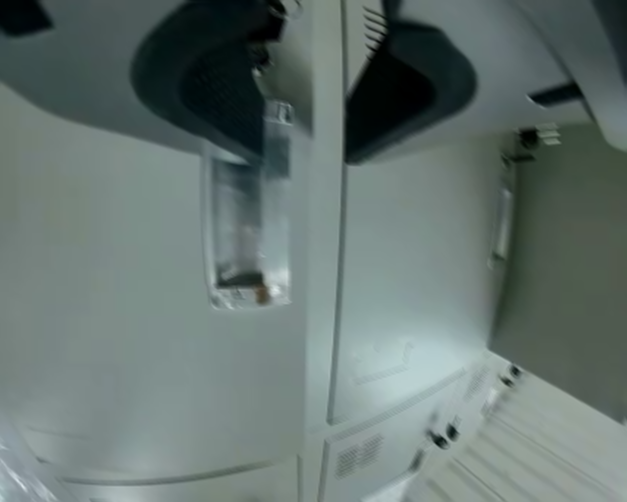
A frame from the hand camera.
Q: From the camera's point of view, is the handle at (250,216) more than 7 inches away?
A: no
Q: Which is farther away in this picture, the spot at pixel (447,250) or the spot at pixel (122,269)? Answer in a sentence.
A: For the spot at pixel (447,250) versus the spot at pixel (122,269), the deeper object is the spot at pixel (447,250).
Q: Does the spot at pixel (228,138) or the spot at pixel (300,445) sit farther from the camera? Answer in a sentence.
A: Of the pair the spot at pixel (228,138) and the spot at pixel (300,445), the one farther out is the spot at pixel (300,445).
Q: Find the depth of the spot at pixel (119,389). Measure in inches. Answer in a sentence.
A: The depth of the spot at pixel (119,389) is 3.8 inches.
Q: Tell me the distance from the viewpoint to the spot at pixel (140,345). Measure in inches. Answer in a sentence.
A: The camera is separated from the spot at pixel (140,345) by 4.0 inches.
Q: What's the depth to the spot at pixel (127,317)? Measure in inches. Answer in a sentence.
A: Relative to the camera, the spot at pixel (127,317) sits at a depth of 3.8 inches.
